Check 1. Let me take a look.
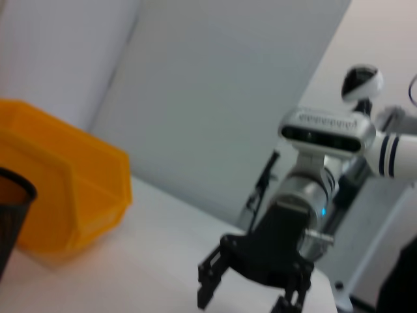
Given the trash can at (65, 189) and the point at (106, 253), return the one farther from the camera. the point at (106, 253)
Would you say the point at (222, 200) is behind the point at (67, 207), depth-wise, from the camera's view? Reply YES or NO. YES
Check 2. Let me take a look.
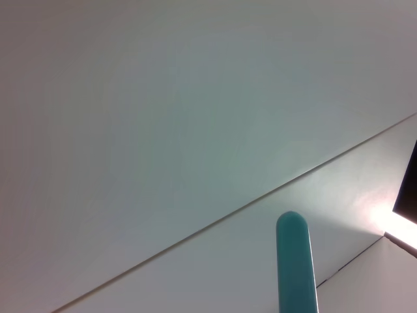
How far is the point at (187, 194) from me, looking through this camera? about 51.7 cm
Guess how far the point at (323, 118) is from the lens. about 62.7 cm
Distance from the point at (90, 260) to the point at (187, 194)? about 14.2 cm
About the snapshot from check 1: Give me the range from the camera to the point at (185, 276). about 54.4 cm
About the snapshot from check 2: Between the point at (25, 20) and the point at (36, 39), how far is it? about 1.7 cm
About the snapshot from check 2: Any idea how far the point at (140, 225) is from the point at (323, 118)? about 33.0 cm
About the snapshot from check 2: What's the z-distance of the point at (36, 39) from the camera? about 33.2 cm
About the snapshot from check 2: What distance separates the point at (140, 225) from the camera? about 49.3 cm
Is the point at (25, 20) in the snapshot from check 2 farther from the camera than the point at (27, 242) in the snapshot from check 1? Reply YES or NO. NO
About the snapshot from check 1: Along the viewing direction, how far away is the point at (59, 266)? about 44.5 cm
